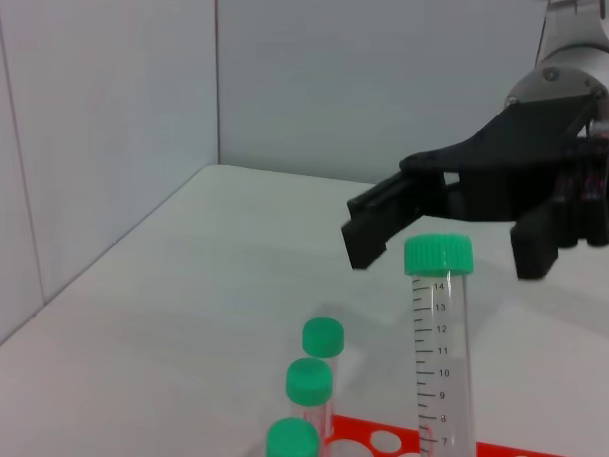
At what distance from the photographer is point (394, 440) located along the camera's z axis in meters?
0.32

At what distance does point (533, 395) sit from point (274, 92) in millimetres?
486

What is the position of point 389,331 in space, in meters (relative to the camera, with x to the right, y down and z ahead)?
(0.070, 0.085, 0.502)

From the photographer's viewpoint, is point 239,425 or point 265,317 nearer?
point 239,425

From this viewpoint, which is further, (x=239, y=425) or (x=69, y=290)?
(x=69, y=290)

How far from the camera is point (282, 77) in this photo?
0.76 m

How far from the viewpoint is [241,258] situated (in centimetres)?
59.0

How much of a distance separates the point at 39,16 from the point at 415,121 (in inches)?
18.01

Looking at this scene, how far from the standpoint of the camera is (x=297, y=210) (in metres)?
0.70

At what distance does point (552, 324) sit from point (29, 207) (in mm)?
435

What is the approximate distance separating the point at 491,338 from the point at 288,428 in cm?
30.8

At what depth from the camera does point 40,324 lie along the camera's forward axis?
0.48 meters

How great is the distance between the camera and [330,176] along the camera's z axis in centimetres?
81.0

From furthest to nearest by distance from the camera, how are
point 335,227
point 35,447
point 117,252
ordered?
point 335,227 > point 117,252 > point 35,447

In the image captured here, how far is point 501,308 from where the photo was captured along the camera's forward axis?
543 millimetres

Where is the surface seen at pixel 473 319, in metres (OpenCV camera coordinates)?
(0.145, 0.078, 0.526)

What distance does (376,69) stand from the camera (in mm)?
736

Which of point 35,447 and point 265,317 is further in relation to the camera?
point 265,317

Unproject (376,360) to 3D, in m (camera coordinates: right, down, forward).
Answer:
(0.055, 0.101, 0.467)

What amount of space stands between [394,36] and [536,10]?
155 millimetres

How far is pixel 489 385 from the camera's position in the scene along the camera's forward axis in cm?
45.0

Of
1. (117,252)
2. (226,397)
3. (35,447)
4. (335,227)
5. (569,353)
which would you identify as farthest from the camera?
(335,227)

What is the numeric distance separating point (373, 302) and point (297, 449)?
315mm
